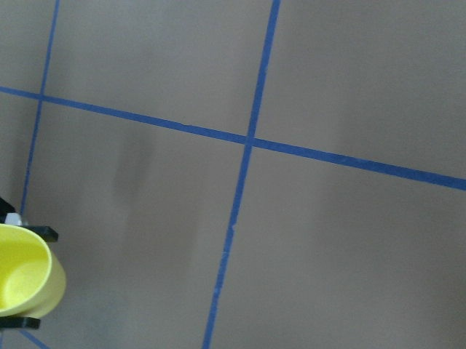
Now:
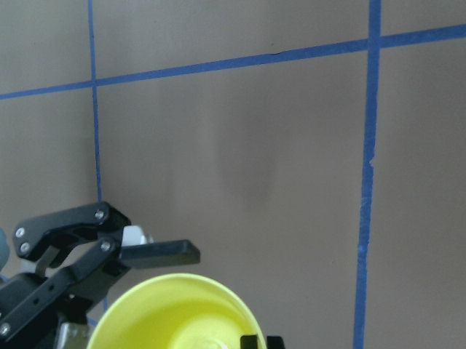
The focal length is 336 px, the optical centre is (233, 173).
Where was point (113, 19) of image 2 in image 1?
[68, 50]
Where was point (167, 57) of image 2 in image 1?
[105, 98]
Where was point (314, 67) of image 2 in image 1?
[209, 144]
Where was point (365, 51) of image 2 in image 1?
[243, 145]
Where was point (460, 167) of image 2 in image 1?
[285, 246]
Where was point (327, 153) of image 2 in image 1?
[205, 212]
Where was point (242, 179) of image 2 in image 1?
[142, 215]
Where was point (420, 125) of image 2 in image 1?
[267, 209]
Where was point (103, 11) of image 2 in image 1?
[61, 40]
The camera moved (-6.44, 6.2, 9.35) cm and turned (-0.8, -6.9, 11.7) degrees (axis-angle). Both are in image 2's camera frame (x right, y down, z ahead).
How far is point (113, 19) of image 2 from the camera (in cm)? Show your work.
Same point in image 1: (68, 50)
Lens distortion: small
Corrected for the turn = (68, 50) rotated by (0.8, 6.9, -11.7) degrees = (94, 82)
Disparity in y = 82 - 19 = 63 px
Pixels from centre = 82 - 173 = -91 px
Depth = (focal length * move down - pixels from centre * move ahead) / disparity = (336 * 6.2 - (-91) * 9.35) / 63 = (2083.2 - (-850.85)) / 63 = 2934.05 / 63 = 46.6 cm
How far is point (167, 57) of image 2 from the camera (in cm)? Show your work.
Same point in image 1: (105, 98)
Lens distortion: small
Corrected for the turn = (105, 98) rotated by (0.8, 6.9, -11.7) degrees = (137, 119)
Disparity in y = 119 - 57 = 62 px
Pixels from centre = 119 - 173 = -54 px
Depth = (focal length * move down - pixels from centre * move ahead) / disparity = (336 * 6.2 - (-54) * 9.35) / 62 = (2083.2 - (-504.9)) / 62 = 2588.1 / 62 = 41.7 cm
